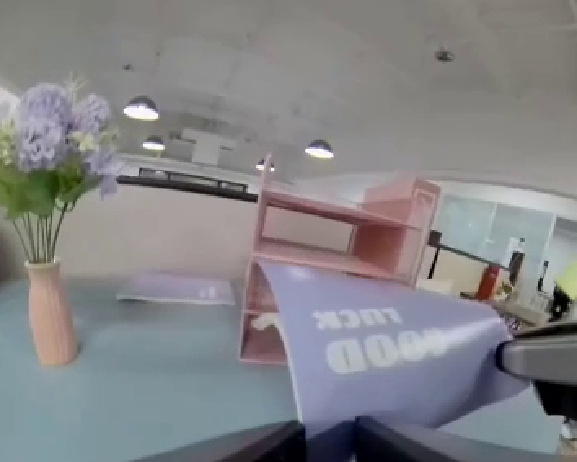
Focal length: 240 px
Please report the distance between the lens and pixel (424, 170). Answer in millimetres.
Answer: The camera is 3961 millimetres from pixel (424, 170).
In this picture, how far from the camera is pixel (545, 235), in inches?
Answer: Approximately 130.9 inches.
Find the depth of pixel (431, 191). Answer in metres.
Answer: Maybe 0.379 metres.
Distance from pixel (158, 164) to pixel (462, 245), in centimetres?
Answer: Just about 761.4 centimetres.
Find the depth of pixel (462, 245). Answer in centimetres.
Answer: Around 459.7 centimetres.
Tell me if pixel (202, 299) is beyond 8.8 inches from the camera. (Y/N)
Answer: Y
